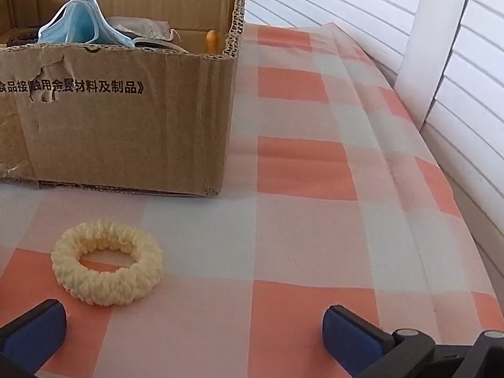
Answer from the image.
I'm curious how wide the cream scrunchie is.
=> ~0.046 meters.
The cream scrunchie near <107, 288> from the box near <83, 115>, distance?
=> ~0.075 meters.
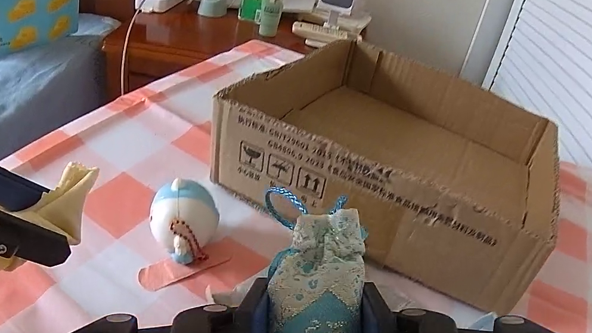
I'm curious how wide the blue-capped plush ball is.
=> ~0.044 meters.
The cardboard box near <448, 173> from the blue-capped plush ball near <183, 213>, distance?
=> ~0.255 meters.
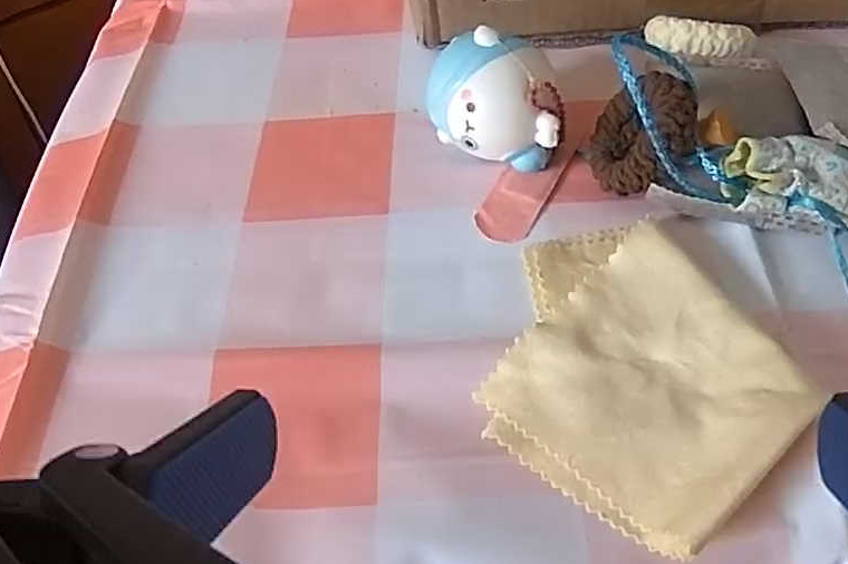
I'm curious how wide the blue-white plush toy is.
=> ~0.048 meters.
The blue-white plush toy near <492, 95> from the yellow cloth near <642, 397>, distance?
=> ~0.109 meters.
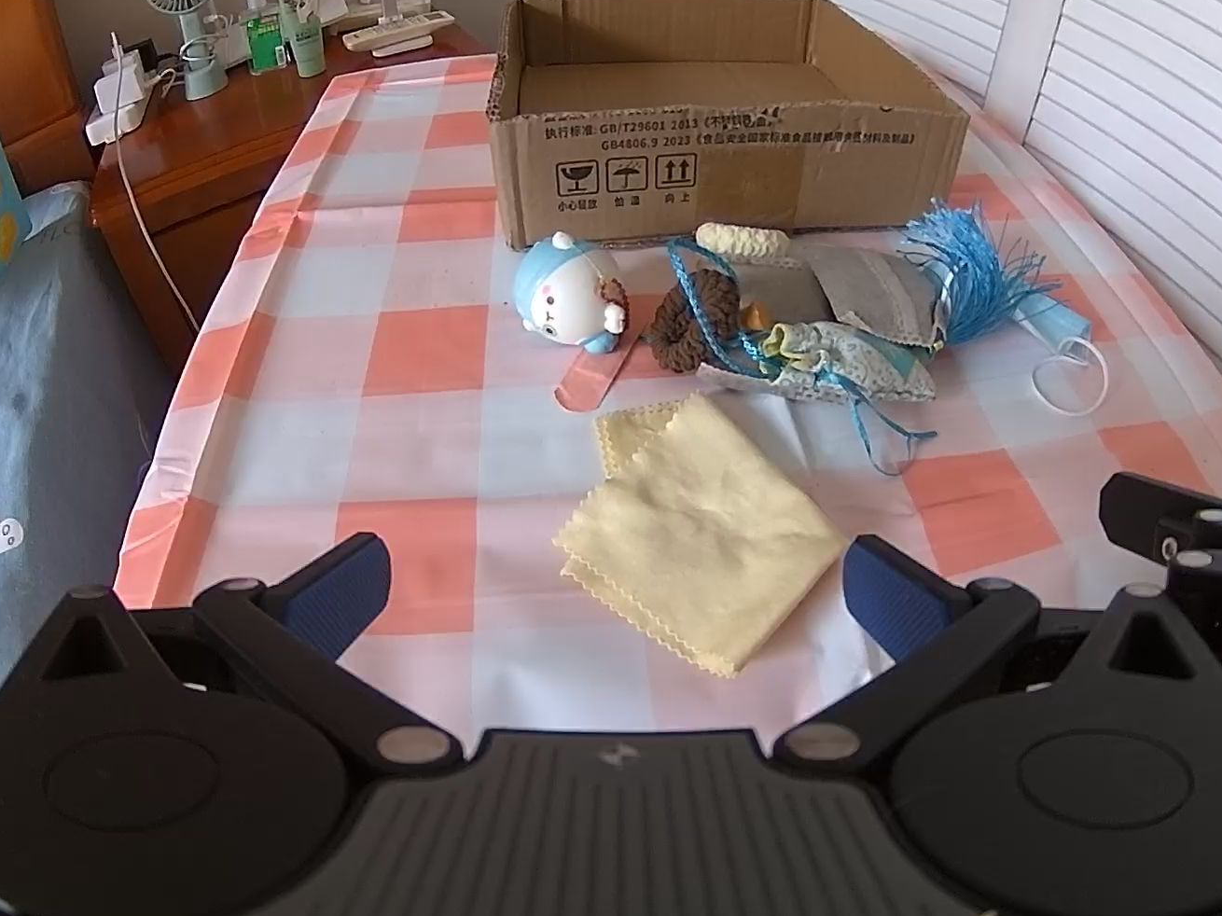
The blue-white plush toy near <566, 290> from the wooden nightstand near <203, 163>, distance?
=> ~0.503 meters.
